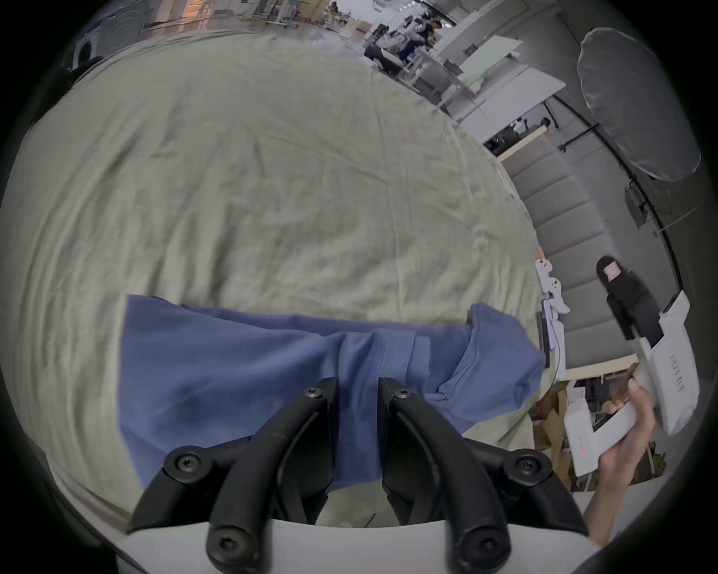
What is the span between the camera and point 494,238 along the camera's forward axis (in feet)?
1.333

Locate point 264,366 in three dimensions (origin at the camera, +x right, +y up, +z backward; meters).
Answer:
(-0.050, -0.042, -0.102)

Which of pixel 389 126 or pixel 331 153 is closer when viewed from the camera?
pixel 331 153

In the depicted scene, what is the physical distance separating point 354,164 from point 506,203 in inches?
26.14

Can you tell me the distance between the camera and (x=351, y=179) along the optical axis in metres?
0.229

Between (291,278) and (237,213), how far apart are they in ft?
0.237

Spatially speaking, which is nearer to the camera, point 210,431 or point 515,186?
point 210,431

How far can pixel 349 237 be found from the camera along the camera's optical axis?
201 millimetres

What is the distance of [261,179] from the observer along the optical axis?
0.170 meters

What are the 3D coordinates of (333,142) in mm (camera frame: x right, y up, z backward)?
(-34, 191, -238)

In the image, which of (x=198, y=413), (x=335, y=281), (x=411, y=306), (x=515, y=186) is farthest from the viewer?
(x=515, y=186)

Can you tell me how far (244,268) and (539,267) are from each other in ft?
2.741

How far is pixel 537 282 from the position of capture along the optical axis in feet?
1.753

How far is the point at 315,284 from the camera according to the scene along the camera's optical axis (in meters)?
0.168

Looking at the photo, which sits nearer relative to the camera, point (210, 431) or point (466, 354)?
point (210, 431)

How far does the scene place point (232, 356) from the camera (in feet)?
0.314

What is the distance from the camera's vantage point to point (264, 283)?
14.8 centimetres

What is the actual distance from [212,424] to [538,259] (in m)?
0.966

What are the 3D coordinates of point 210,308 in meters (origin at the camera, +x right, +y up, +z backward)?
(-0.097, -0.014, -0.117)

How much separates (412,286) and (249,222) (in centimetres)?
17.1

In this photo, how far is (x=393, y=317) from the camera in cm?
19.8

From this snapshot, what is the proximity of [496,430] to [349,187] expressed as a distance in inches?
15.98

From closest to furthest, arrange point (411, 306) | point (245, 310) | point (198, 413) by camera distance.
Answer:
point (198, 413)
point (245, 310)
point (411, 306)
